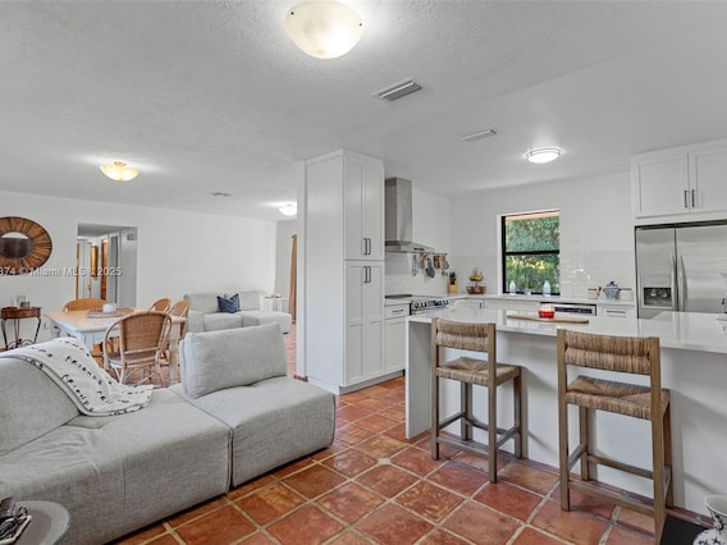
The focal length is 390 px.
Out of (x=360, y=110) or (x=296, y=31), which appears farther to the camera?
(x=360, y=110)

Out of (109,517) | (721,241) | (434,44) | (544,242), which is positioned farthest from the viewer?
(544,242)

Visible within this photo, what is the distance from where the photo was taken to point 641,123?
3.11 metres

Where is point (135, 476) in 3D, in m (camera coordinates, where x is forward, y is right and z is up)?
(1.71, -1.01, -0.90)

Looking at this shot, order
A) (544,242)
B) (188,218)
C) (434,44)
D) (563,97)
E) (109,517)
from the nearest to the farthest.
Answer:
1. (109,517)
2. (434,44)
3. (563,97)
4. (544,242)
5. (188,218)

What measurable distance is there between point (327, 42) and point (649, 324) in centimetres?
230

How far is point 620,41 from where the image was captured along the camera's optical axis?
1.99m

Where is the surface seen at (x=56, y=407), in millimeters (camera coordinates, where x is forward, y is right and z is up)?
(1944, -1530, -675)

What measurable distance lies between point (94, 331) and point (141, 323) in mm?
463

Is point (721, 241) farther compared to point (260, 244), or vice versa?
point (260, 244)

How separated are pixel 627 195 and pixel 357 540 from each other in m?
4.82

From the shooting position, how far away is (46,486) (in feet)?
4.90

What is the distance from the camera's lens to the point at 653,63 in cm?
221

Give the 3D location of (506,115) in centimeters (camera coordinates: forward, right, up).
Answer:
(297, 111, 121)

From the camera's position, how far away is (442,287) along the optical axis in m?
6.12

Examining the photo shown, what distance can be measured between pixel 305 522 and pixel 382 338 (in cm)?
240

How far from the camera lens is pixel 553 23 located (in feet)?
6.07

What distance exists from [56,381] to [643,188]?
5.01 metres

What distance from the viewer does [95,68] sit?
2.27 meters

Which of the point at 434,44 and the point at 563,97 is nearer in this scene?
the point at 434,44

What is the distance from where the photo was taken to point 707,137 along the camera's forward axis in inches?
134

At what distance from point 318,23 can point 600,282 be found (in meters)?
4.64

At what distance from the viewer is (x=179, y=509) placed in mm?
1875
